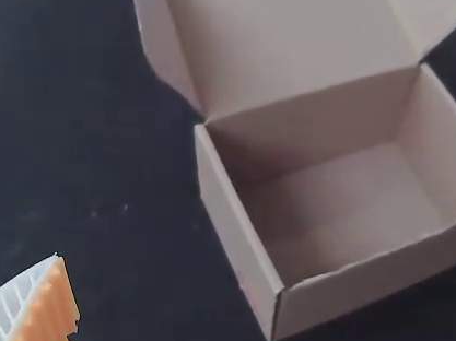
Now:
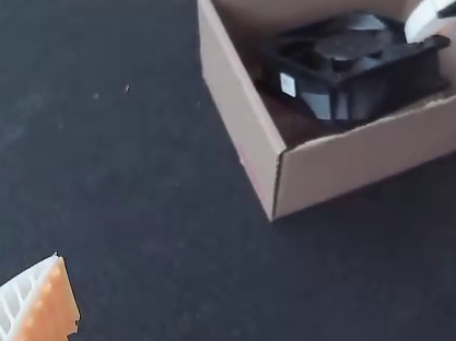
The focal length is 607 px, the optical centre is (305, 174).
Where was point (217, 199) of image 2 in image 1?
[216, 324]
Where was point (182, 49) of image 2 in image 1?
[178, 169]
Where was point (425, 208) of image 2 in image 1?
[421, 328]
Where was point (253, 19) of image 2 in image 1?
[249, 144]
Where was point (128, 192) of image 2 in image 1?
[129, 315]
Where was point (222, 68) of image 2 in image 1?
[219, 199]
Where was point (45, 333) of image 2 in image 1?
on the gripper
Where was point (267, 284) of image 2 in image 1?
out of view
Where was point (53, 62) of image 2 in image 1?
[50, 177]
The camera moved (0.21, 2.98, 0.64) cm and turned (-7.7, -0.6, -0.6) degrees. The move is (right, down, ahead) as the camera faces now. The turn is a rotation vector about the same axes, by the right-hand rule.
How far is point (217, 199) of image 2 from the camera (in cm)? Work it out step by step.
Same point in image 1: (216, 324)
Lens distortion: too large to triangulate
Estimated depth ≈ 39.4 cm
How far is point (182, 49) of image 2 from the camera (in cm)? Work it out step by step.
Same point in image 1: (178, 169)
Lens distortion: too large to triangulate
Estimated depth ≈ 45.1 cm
